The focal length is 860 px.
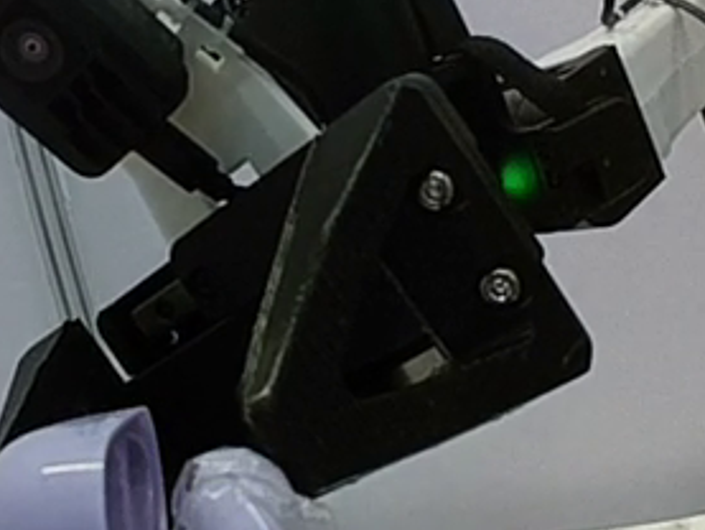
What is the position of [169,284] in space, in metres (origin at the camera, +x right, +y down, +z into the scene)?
(-0.045, 0.005, 0.208)

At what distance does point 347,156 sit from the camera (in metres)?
0.14

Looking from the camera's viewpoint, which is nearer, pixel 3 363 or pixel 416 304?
pixel 416 304

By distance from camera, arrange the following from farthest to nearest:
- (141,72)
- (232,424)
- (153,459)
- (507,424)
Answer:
(507,424)
(232,424)
(141,72)
(153,459)

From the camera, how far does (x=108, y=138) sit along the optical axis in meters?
0.19

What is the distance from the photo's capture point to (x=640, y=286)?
0.77 metres

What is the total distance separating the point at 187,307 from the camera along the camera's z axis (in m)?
0.20

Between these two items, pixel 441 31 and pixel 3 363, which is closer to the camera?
pixel 441 31

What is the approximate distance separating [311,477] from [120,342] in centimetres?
12.2

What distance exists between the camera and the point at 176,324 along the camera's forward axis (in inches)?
8.19

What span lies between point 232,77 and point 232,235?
3.9cm

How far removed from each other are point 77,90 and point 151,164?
0.086ft

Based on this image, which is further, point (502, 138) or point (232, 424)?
point (502, 138)

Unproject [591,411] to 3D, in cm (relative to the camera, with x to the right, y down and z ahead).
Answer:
(23.2, 14.1, 80.5)

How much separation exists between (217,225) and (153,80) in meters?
0.04

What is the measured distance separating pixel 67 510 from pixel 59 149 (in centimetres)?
12.6

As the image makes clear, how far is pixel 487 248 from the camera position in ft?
0.51

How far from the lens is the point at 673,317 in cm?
76.0

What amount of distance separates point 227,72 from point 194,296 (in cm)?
5.3

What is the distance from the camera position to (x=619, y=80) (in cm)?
29.9

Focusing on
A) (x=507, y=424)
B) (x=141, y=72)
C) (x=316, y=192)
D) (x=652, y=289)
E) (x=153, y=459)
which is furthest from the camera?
(x=507, y=424)

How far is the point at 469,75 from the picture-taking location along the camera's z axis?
27.6 centimetres

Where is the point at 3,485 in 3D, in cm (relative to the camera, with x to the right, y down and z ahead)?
(-3.5, 2.3, 8.0)
